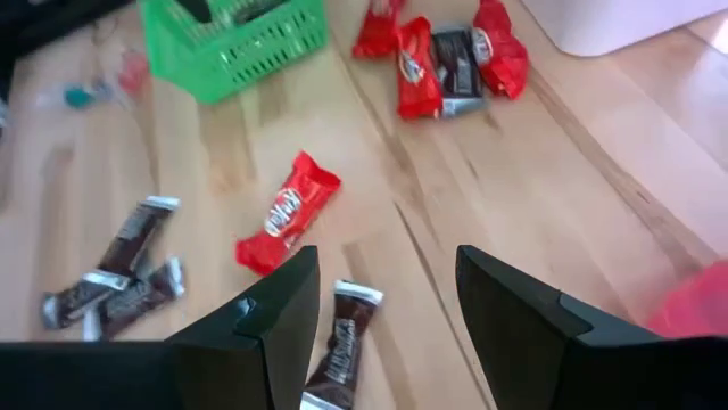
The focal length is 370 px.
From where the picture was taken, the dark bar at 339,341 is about 8.2 inches away.
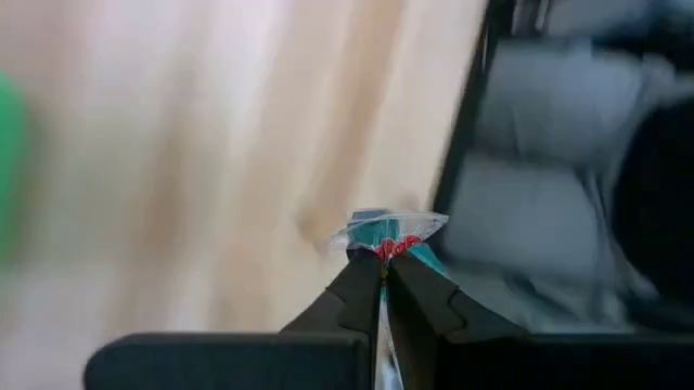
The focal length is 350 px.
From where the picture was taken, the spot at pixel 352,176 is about 9.3 inches away.
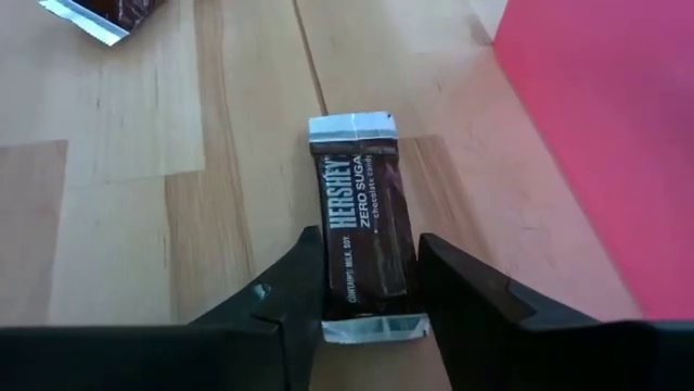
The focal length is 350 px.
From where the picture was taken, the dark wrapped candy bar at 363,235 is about 4.1 inches away.
